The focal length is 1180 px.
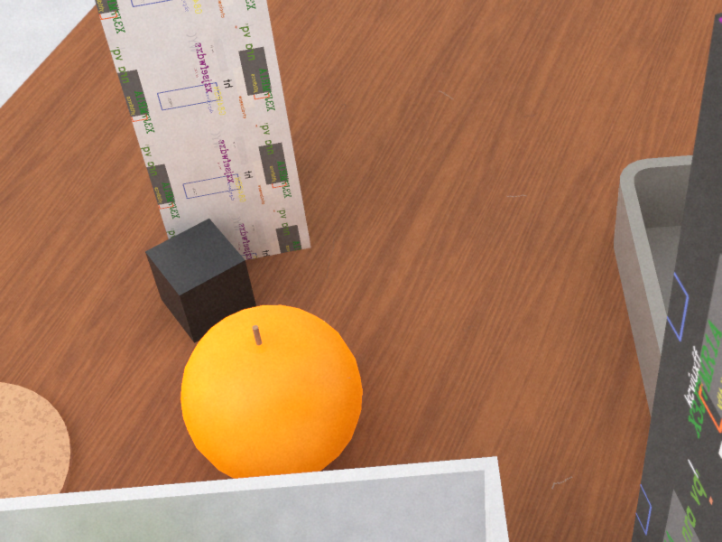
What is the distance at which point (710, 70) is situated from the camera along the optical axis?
278mm

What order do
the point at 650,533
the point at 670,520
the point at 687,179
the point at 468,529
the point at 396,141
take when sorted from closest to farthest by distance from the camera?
the point at 670,520
the point at 650,533
the point at 468,529
the point at 687,179
the point at 396,141

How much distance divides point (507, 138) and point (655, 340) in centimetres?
19.3

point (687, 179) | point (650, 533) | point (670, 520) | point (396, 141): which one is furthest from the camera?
point (396, 141)

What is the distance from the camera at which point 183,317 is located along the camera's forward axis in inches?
22.54

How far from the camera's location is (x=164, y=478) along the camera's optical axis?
53.0cm

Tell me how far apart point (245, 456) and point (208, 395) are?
1.15 inches

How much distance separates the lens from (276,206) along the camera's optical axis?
1.938 ft

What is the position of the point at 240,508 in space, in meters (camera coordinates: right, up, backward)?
(-0.045, -0.089, -0.444)

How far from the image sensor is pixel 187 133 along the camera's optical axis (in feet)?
1.794

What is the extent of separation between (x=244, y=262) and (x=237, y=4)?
5.01 inches

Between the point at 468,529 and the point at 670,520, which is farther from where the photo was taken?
the point at 468,529

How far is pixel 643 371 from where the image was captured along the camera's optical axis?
53.7 cm

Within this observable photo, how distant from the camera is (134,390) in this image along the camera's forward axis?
56.5cm

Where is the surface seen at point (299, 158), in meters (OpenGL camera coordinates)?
(-0.035, 0.064, -0.665)

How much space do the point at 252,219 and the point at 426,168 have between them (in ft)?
0.364

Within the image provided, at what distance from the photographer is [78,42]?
75.9cm

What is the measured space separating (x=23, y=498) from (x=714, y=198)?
0.919ft

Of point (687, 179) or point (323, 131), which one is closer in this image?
point (687, 179)

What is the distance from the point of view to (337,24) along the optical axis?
0.745m

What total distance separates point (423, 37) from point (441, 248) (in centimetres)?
17.9

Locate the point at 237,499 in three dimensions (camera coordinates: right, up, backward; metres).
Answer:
(-0.046, -0.085, -0.439)
